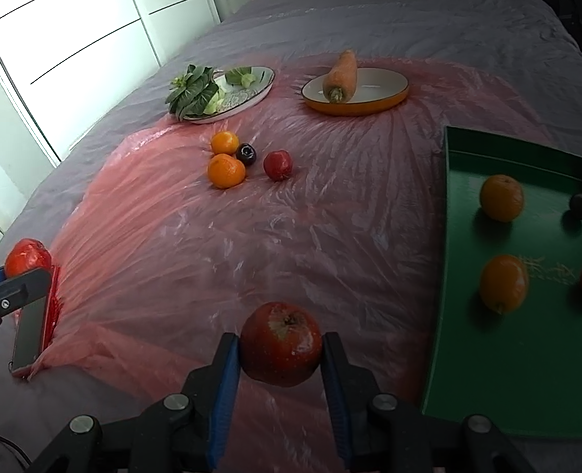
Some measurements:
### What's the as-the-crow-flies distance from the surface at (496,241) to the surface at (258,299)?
A straight line from the surface at (496,241) to the surface at (258,299) would be 21.4cm long.

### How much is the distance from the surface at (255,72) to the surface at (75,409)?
The surface at (75,409) lies at a distance from the surface at (255,72) of about 63.3cm.

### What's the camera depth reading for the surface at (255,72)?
The surface at (255,72) has a depth from the camera of 58.9cm.

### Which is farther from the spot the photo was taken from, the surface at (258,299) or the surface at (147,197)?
Of the two, the surface at (258,299) and the surface at (147,197), the farther is the surface at (147,197).

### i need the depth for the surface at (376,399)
From the lens, the surface at (376,399) is about 7.6cm away.

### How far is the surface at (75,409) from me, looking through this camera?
From where the picture was taken, the surface at (75,409) is about 21.9cm away.

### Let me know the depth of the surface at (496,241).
The surface at (496,241) is at a depth of 24.0cm.

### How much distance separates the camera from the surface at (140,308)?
The estimated depth of the surface at (140,308) from the camera is 27.2cm.

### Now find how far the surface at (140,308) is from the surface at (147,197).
Measured in 3D, the distance from the surface at (147,197) to the surface at (140,308) is 16.5cm.

